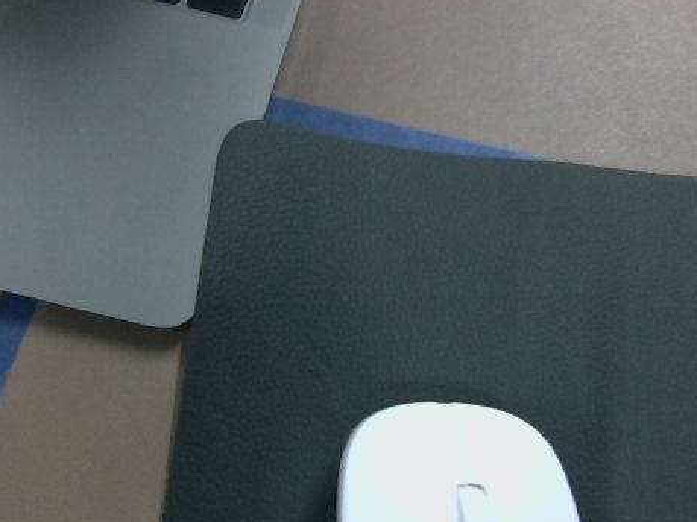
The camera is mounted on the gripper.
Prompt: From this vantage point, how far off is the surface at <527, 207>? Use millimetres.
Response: about 203 millimetres

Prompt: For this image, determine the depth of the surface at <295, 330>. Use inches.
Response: about 7.5 inches

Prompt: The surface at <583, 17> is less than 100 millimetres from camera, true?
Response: no

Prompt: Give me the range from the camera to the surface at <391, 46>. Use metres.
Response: about 0.220 metres

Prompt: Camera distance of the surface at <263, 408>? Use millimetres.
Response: about 185 millimetres

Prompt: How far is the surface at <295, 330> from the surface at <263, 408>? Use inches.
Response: about 0.9 inches

